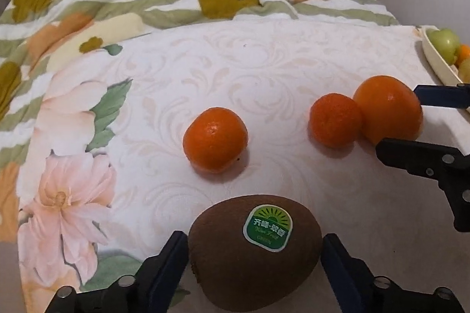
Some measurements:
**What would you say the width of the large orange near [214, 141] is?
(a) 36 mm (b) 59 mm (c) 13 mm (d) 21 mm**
(a)

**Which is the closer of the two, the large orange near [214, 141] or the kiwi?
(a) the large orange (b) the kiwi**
(b)

